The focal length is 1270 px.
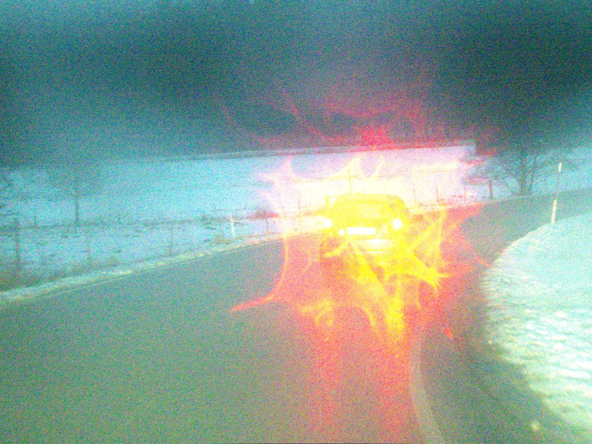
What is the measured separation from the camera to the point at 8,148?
24.5 meters

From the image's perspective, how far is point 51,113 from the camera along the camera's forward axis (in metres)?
23.7

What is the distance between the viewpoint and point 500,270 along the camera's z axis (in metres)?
24.9

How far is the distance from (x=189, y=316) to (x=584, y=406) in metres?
7.50

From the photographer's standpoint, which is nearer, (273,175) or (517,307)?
(517,307)

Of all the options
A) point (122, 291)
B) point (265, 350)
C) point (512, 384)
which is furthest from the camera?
point (122, 291)

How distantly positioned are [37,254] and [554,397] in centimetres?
1571

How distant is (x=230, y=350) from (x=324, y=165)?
10281 mm

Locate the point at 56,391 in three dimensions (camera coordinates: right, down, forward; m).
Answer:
(-1.87, 1.31, 9.89)

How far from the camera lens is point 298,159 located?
22.8 m

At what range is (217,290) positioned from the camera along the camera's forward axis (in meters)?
19.8

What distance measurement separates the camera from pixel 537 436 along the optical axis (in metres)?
8.46

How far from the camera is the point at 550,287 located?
20.8 m

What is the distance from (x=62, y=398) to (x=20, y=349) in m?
2.68

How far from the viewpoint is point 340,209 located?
22781 millimetres

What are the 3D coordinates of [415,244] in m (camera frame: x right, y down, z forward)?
(2.13, 0.39, 22.59)

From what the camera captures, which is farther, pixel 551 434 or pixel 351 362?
pixel 351 362

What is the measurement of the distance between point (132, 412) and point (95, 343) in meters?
3.91

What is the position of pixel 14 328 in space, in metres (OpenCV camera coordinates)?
(-3.27, 1.22, 14.74)

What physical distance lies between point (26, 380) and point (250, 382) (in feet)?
6.12

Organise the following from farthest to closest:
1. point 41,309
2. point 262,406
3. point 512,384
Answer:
1. point 41,309
2. point 512,384
3. point 262,406

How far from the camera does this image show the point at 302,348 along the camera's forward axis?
42.3 ft

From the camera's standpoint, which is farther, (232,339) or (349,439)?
(232,339)
